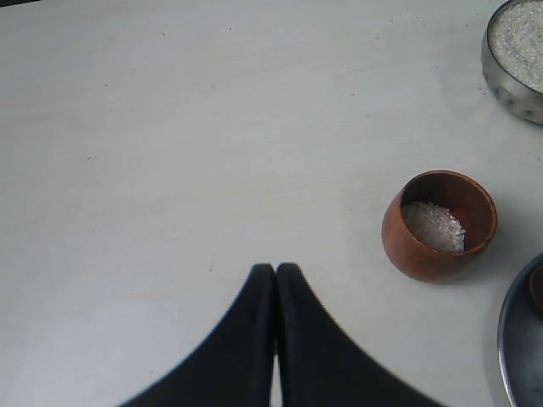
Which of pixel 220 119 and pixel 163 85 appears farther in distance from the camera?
pixel 163 85

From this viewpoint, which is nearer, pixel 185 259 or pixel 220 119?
pixel 185 259

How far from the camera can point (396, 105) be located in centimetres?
44.1

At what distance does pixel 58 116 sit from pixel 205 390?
482mm

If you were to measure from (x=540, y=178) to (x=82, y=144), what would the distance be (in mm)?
455

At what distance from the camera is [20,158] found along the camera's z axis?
44.9 cm

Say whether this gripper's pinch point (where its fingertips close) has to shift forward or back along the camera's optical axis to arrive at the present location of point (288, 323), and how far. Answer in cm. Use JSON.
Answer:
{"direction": "back", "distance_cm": 3.5}

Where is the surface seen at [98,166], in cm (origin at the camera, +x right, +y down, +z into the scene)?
(-17.8, -1.9, 43.6)

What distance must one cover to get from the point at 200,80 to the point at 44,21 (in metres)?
0.244

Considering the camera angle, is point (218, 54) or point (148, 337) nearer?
point (148, 337)

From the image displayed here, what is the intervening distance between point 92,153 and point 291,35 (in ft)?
0.867

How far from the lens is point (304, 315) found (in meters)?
0.087

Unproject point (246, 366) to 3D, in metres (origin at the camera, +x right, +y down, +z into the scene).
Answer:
(-0.004, 0.030, 0.069)

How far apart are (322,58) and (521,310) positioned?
12.47 inches

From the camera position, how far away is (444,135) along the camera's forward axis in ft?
1.374

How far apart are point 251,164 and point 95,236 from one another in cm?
16.4

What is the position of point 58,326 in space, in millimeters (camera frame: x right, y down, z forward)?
(-181, 122, 361)

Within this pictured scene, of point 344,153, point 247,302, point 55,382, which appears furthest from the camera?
point 344,153

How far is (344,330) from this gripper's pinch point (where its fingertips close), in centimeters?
24.4

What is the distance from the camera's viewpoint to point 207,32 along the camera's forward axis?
1.695 ft

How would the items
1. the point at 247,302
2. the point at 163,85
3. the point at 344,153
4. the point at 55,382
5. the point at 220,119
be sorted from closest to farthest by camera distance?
the point at 247,302 < the point at 55,382 < the point at 344,153 < the point at 220,119 < the point at 163,85

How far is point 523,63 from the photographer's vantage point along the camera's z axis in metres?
0.385

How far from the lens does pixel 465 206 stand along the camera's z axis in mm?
331

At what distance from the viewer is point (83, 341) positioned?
354 millimetres

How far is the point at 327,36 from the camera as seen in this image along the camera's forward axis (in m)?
0.497

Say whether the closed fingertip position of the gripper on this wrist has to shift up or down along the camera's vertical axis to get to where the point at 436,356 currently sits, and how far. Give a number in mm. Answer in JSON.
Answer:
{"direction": "down", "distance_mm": 101}

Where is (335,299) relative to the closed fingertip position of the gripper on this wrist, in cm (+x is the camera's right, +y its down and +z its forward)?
(5.3, 6.5, 23.2)
